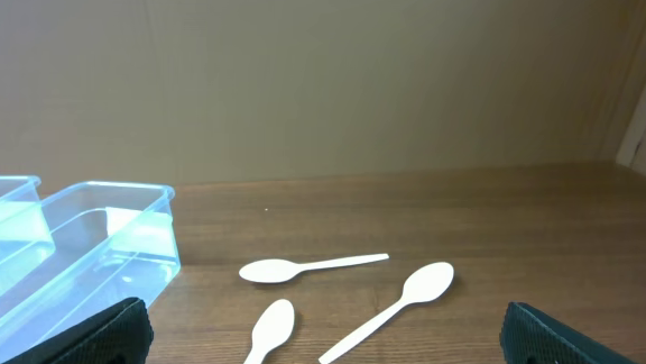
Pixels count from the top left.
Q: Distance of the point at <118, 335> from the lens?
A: About 8.1 centimetres
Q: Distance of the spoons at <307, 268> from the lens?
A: About 41.1 centimetres
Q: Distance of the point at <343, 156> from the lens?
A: About 62.3 centimetres
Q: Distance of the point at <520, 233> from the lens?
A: About 45.4 centimetres
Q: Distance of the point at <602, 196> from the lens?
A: About 52.9 centimetres
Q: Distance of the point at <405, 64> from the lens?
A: About 56.1 centimetres
